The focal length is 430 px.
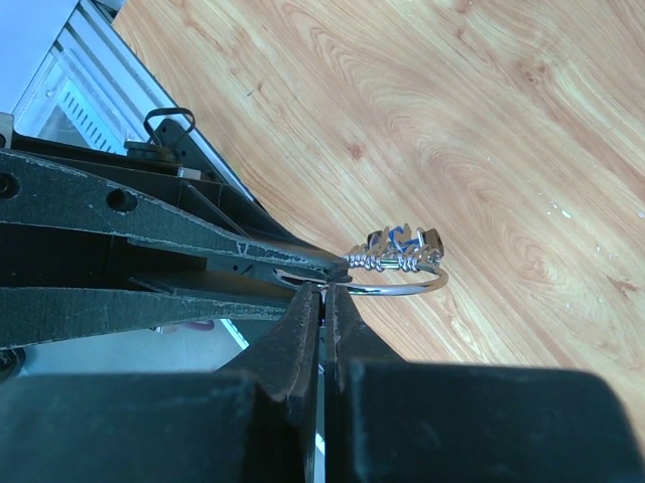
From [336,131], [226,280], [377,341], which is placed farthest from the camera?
[336,131]

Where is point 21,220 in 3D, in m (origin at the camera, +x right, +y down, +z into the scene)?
(-0.090, -0.006, 0.128)

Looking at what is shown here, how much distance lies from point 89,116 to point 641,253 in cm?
62.4

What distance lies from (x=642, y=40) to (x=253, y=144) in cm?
36.0

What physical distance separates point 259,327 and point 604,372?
0.33 meters

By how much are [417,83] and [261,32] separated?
18.0 centimetres

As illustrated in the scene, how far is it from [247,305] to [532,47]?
35.2 cm

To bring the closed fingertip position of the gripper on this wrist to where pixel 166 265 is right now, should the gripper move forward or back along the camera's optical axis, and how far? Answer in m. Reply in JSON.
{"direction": "forward", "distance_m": 0.020}

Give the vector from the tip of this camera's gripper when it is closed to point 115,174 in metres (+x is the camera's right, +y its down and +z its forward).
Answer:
(-0.070, -0.042, 0.009)

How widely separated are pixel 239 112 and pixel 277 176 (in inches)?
3.39

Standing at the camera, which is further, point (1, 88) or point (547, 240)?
point (1, 88)

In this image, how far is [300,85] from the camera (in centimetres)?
44.8

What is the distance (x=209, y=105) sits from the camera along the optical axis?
0.49m

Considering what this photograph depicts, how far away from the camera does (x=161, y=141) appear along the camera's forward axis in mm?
510

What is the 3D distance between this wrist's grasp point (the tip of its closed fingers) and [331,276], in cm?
1.3

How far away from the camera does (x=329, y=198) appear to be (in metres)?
0.45

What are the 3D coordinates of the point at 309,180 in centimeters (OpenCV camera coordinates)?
(-1.3, -6.4, 45.4)

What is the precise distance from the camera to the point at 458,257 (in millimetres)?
406

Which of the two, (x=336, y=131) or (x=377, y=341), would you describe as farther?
(x=336, y=131)

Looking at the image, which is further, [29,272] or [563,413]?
[29,272]

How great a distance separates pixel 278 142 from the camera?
46.3 cm

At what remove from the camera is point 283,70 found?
1.489 ft

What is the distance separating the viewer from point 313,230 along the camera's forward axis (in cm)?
45.8

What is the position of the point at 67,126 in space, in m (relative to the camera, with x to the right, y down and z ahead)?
(-0.341, -0.154, 0.571)

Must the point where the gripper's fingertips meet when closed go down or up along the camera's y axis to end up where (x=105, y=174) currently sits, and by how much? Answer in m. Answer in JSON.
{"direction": "up", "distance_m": 0.041}

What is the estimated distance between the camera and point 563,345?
1.244ft

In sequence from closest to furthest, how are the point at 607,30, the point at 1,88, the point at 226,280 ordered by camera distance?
the point at 226,280 → the point at 607,30 → the point at 1,88
